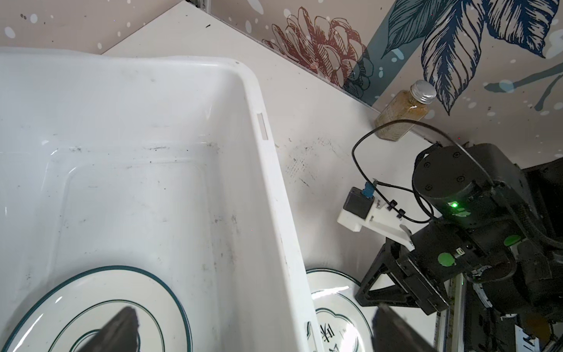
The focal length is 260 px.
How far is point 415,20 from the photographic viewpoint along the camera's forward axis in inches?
19.65

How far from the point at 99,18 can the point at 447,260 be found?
63.7cm

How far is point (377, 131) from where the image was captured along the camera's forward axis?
1.831 ft

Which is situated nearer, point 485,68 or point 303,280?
point 303,280

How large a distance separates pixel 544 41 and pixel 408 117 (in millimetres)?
213

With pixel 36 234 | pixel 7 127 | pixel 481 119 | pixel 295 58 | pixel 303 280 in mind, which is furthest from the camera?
pixel 295 58

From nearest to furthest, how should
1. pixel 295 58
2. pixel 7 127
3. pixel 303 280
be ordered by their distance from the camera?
pixel 303 280 → pixel 7 127 → pixel 295 58

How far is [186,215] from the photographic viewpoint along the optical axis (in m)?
0.37

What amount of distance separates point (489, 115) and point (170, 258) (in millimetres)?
647

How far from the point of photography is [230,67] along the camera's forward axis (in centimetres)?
32.7

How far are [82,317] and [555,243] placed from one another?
1.526 ft

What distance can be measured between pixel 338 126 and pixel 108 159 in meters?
0.42

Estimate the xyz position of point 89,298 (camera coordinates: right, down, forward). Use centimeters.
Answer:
(-21.7, 12.9, 27.5)

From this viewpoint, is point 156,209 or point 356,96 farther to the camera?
point 356,96

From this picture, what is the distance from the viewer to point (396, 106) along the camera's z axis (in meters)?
0.51

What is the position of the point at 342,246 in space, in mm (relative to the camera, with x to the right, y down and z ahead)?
(93, 103, 424)

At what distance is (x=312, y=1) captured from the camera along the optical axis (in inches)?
21.57

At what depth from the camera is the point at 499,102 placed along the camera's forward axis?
0.54 m

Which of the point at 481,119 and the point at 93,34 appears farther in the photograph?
the point at 481,119

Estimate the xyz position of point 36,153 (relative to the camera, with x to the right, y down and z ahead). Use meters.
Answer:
(-0.330, -0.028, 0.316)

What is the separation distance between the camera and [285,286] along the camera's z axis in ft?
0.75

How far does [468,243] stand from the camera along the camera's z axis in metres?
0.30

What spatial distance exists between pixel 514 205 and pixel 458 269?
93 millimetres
